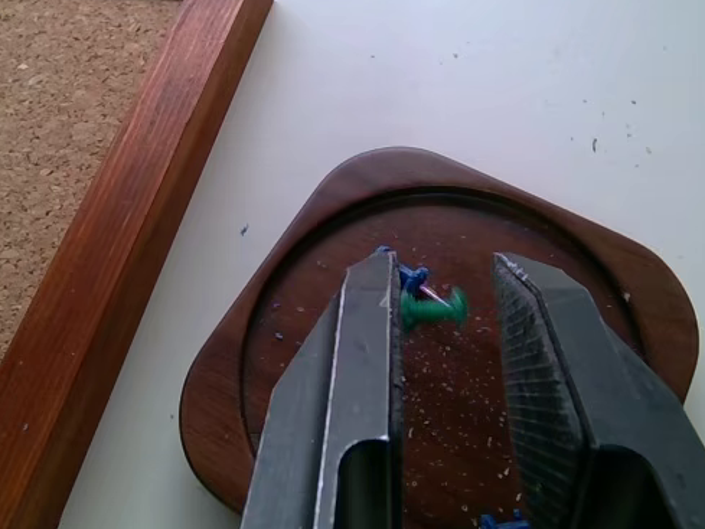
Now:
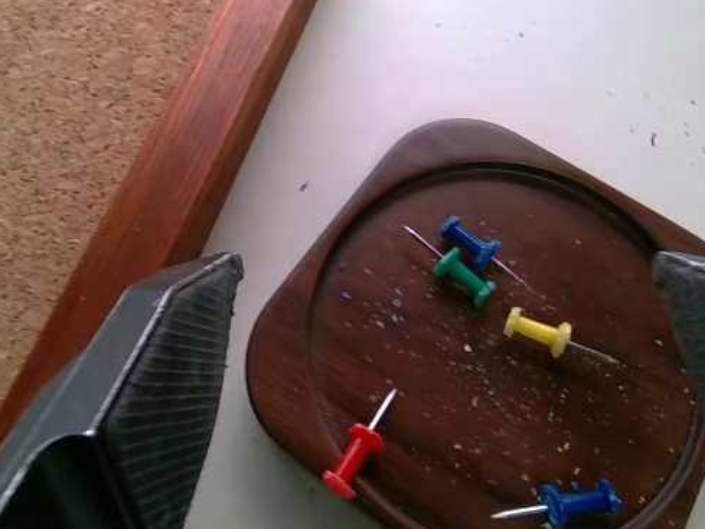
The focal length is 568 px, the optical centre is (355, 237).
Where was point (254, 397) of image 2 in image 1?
[187, 448]
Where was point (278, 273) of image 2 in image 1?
[220, 318]
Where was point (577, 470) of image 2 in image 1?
[518, 496]
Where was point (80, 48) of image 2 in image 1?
[23, 121]
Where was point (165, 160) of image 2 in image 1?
[98, 221]
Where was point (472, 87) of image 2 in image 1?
[405, 113]
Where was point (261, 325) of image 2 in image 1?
[193, 373]
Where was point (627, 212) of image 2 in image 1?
[561, 224]
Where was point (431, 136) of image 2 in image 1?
[358, 168]
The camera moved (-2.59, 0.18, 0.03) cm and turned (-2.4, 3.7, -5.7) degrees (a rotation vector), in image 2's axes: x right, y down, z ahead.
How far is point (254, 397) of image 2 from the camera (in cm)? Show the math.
In image 1: (187, 448)
Lens distortion: small
Corrected for the turn = (187, 448) rotated by (2.4, -3.7, 5.7) degrees = (130, 406)
Disparity in x = 130 − 254 = -124 px
Pixels from centre = 130 − 355 = -225 px
Depth = (focal length × move right − pixels from centre × move ahead) ÷ disparity = (568 × (-2.59) − (-225) × 0.03) ÷ (-124) = (-1471.12 − (-6.75)) ÷ (-124) = -1464.37 ÷ (-124) = 11.8 cm
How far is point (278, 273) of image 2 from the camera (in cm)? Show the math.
In image 1: (220, 318)
Lens distortion: small
Corrected for the turn = (220, 318) rotated by (2.4, -3.7, 5.7) degrees = (175, 279)
Disparity in x = 175 − 278 = -103 px
Pixels from centre = 175 − 355 = -180 px
Depth = (focal length × move right − pixels from centre × move ahead) ÷ disparity = (568 × (-2.59) − (-180) × 0.03) ÷ (-103) = (-1471.12 − (-5.4)) ÷ (-103) = -1465.72 ÷ (-103) = 14.2 cm
